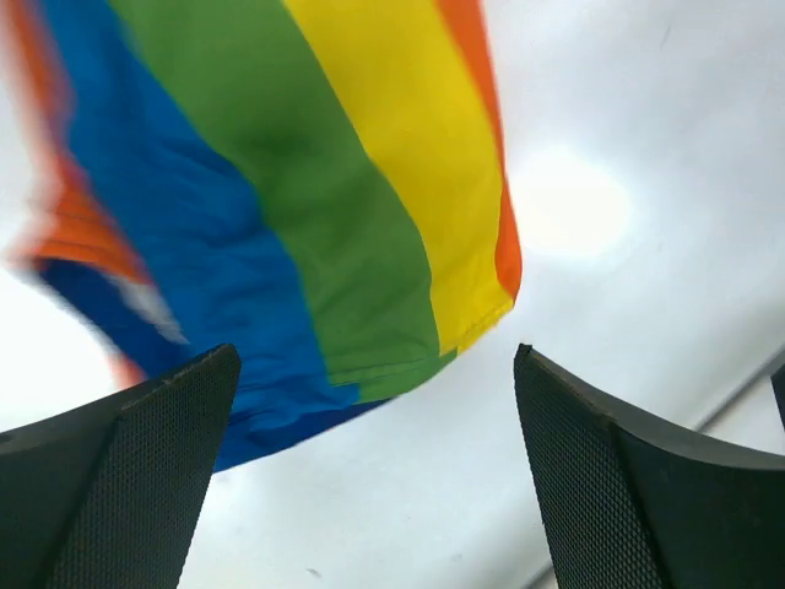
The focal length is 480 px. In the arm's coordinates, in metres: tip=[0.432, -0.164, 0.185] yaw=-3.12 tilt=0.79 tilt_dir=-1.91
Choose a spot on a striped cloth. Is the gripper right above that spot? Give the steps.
Striped cloth: pixel (279, 166)
Spot straight below the gripper: (315, 301)
Error right in the image ≈ -0.016 m
Error up in the image ≈ 0.067 m
Image right, in the arm's axes = (cos(yaw), sin(yaw)) = (cos(-3.12), sin(-3.12)) = (-1.000, -0.022)
Image up, in the arm's axes = (-sin(yaw), cos(yaw)) = (0.022, -1.000)
Move = error right * image right + error up * image up = -0.016 * (-1.000, -0.022) + 0.067 * (0.022, -1.000) = (0.017, -0.067) m
Goal = tip + move = (0.432, -0.164) + (0.017, -0.067) = (0.449, -0.231) m
Distance to move = sqrt(0.017^2 + (-0.067)^2) = 0.069 m
Lined up (within 0.02 m)? 0.069 >= 0.02, so no
